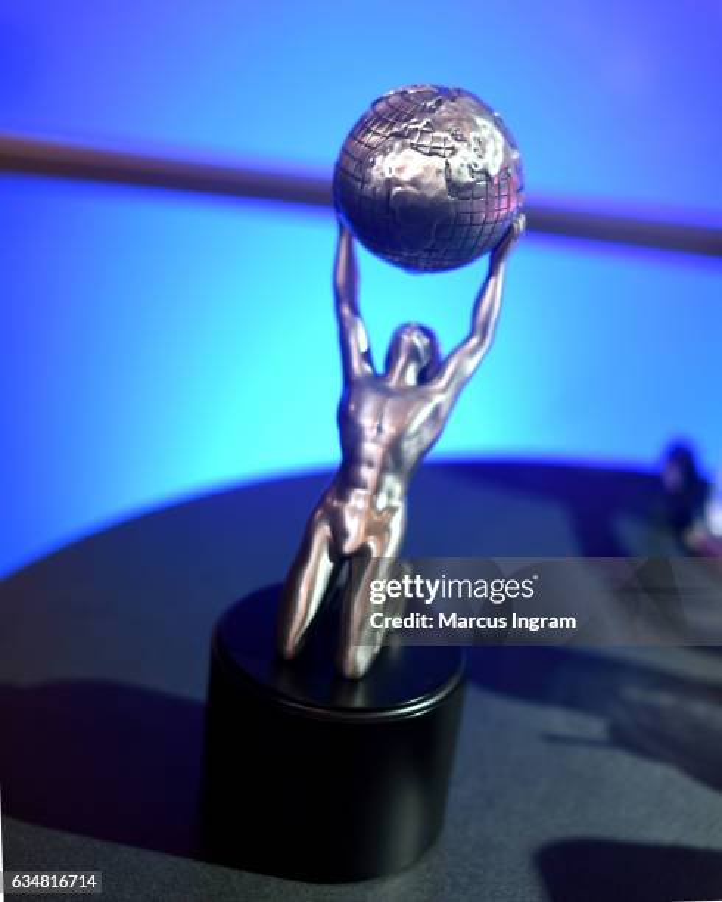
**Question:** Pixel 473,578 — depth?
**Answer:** Approximately 26.2 in.

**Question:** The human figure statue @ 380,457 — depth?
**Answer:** Approximately 26.5 in.

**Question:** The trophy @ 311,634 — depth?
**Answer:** Approximately 26.9 in.

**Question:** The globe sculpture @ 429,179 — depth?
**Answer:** Approximately 24.8 in.

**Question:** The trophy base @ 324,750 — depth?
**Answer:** Approximately 25.7 in.

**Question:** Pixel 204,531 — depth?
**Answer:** Approximately 36.1 in.

